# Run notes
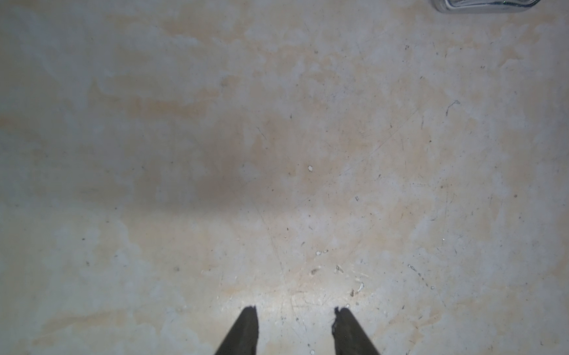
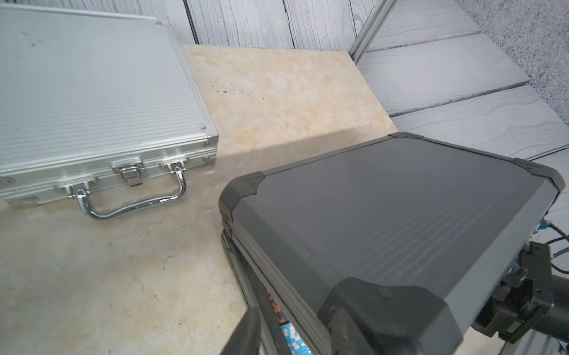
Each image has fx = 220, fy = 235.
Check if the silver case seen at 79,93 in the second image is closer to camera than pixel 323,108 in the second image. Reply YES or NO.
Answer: YES
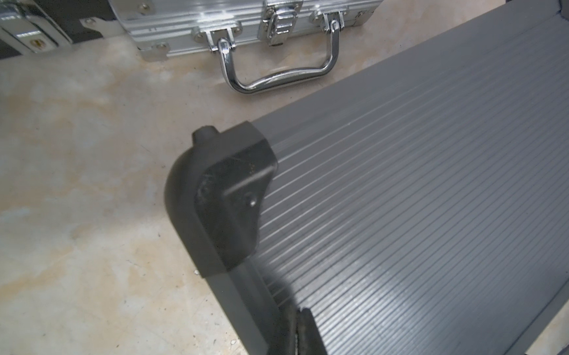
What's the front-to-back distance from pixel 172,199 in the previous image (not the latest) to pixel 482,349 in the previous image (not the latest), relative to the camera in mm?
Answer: Estimated 89 millimetres.
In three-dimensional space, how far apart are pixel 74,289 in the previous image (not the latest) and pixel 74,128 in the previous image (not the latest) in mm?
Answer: My estimate is 145 millimetres.
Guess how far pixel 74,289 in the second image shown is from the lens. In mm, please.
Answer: About 210 millimetres from the camera.
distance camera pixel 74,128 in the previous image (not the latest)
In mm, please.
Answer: The camera is 216 millimetres from pixel 74,128 in the previous image (not the latest).
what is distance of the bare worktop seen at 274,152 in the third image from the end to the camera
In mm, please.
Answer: I'd say 164 millimetres.
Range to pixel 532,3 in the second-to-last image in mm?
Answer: Close to 402 millimetres.
